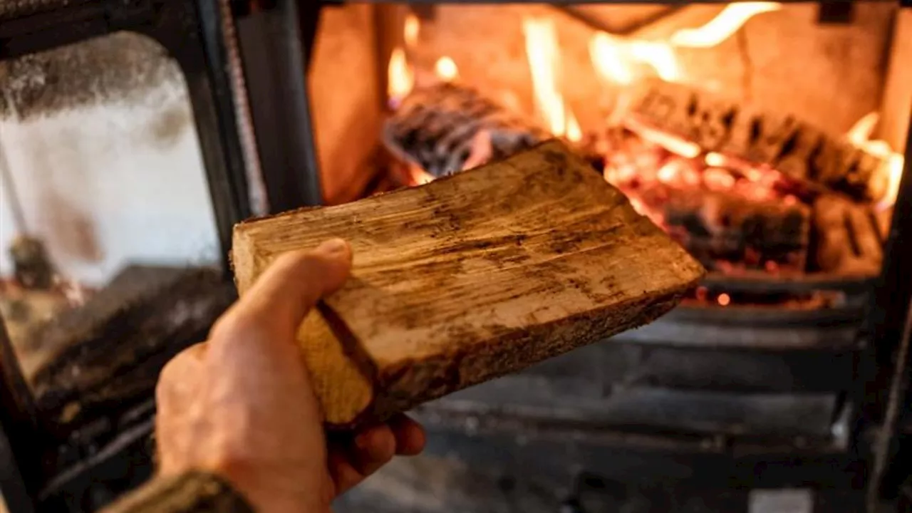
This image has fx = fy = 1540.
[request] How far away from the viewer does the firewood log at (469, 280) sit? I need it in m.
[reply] 0.716 m.
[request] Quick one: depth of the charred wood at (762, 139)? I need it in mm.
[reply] 1103 mm.
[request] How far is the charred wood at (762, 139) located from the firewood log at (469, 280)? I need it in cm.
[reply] 45.2 cm.
